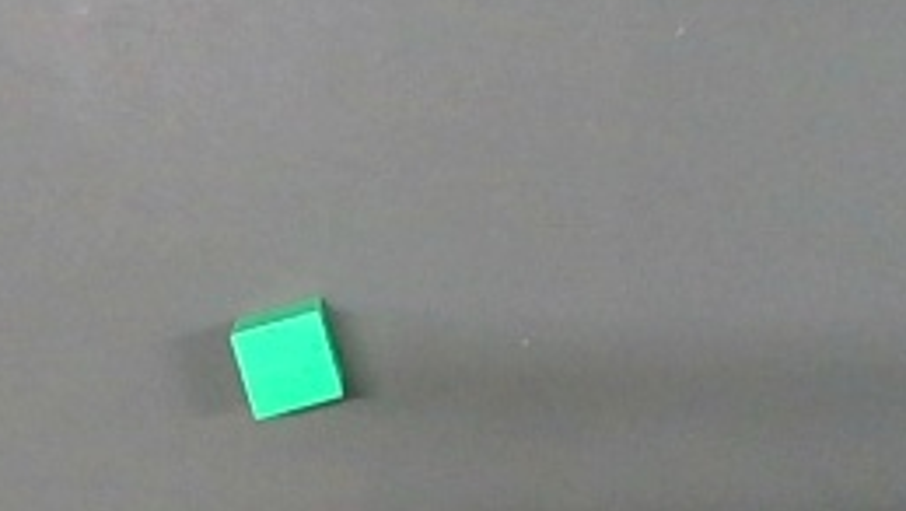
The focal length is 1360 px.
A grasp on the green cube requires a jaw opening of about 4cm.
